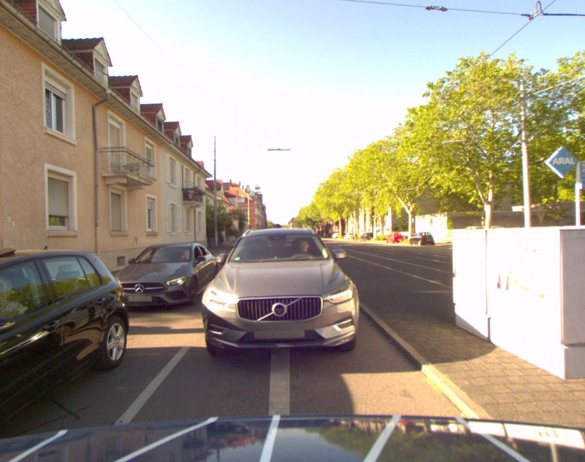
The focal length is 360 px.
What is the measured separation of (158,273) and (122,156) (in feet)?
35.8

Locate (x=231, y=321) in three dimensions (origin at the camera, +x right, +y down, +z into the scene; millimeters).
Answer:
(-657, 961, 3730)

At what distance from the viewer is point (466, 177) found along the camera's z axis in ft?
118

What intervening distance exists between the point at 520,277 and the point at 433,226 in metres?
47.3

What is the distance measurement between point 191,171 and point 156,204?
353 inches

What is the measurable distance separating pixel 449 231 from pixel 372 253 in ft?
70.1

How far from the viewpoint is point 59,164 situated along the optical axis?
11.5 metres

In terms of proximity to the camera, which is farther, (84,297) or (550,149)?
(550,149)

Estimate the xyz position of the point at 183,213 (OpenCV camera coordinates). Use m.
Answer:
(-8.26, -1.31, 26.25)

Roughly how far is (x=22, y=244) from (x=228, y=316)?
8.96 m

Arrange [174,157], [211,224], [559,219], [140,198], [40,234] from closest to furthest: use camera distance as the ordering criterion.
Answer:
1. [40,234]
2. [140,198]
3. [174,157]
4. [211,224]
5. [559,219]

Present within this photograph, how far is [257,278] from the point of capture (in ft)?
15.7

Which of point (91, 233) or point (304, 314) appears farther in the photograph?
point (91, 233)

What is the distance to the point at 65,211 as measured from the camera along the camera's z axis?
12073mm

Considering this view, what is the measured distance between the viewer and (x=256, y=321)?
3739 mm

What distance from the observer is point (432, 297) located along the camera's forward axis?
27.2 feet

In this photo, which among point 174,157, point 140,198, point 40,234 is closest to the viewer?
point 40,234

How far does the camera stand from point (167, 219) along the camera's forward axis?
22.5 m

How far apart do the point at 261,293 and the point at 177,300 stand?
394 cm

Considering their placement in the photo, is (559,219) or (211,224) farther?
(559,219)

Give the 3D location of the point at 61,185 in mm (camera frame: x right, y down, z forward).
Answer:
(-7972, -1563, 11876)

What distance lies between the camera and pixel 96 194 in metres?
13.6

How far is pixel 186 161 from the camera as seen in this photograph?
1061 inches
